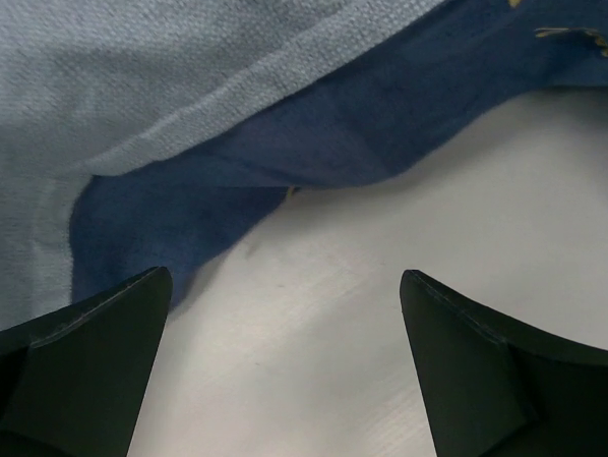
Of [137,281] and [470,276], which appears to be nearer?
[137,281]

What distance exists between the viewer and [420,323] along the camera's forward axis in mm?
126

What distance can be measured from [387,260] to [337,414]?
5.42 inches

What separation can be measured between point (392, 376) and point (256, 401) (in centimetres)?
11.8

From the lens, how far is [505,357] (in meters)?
0.07

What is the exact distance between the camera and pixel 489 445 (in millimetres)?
81

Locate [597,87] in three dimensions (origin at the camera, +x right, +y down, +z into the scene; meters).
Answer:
(0.270, -0.130, 0.354)

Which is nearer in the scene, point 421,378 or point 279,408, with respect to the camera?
point 421,378

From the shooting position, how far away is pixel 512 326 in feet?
0.29

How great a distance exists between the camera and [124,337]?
0.11 metres

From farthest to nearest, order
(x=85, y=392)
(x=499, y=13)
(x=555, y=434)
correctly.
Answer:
(x=499, y=13), (x=85, y=392), (x=555, y=434)

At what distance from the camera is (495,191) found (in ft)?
1.14

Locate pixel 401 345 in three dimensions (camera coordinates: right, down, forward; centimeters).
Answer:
(8.4, 9.8, 33.1)

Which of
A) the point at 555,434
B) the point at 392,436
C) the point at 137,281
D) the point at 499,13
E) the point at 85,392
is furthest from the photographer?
the point at 392,436

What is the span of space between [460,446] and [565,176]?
1.085ft

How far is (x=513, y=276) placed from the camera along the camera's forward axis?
1.085ft

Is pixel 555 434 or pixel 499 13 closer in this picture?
pixel 555 434

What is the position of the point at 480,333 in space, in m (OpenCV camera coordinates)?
(0.039, 0.023, 0.085)

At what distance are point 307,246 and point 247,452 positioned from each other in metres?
0.18

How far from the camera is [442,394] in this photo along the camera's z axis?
0.352ft

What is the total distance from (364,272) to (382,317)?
1.63 inches

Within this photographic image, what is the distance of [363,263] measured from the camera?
13.80 inches

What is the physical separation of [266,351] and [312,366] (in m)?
0.04
